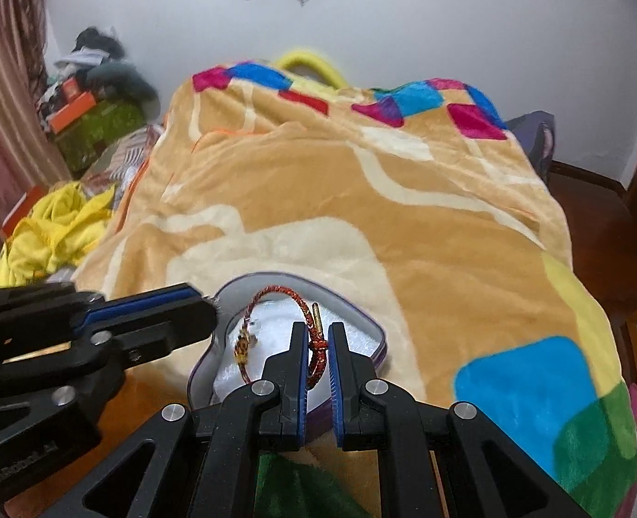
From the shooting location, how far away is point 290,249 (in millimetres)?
216

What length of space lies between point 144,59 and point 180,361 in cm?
179.9

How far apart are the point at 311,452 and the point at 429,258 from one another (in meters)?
0.15

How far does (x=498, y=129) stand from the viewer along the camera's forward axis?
0.45m

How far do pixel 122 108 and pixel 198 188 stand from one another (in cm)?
159.6

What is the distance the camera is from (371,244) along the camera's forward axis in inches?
8.19

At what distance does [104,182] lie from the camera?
78.8 cm

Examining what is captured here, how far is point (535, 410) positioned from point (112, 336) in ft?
0.67

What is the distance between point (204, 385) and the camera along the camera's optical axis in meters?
0.12

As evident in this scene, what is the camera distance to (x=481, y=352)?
0.14m

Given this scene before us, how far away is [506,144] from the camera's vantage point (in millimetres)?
428

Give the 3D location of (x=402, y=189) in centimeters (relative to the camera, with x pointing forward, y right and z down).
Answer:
(23.4, 7.2, -5.9)

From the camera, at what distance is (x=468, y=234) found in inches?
7.97

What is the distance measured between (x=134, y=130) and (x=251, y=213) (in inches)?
67.29

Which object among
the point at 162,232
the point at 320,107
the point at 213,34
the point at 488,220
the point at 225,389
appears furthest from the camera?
the point at 213,34

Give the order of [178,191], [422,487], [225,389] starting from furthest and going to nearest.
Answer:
1. [178,191]
2. [225,389]
3. [422,487]

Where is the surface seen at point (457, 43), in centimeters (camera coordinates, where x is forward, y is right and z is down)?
(88.6, 62.2, -95.1)

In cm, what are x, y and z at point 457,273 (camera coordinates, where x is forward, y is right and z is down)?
(18.0, 9.5, 1.0)

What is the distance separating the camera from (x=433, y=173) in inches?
10.38

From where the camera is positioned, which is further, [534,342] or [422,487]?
[534,342]

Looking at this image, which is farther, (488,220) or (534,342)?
(488,220)

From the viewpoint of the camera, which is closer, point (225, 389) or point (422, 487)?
point (422, 487)

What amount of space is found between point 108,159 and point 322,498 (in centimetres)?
126.9
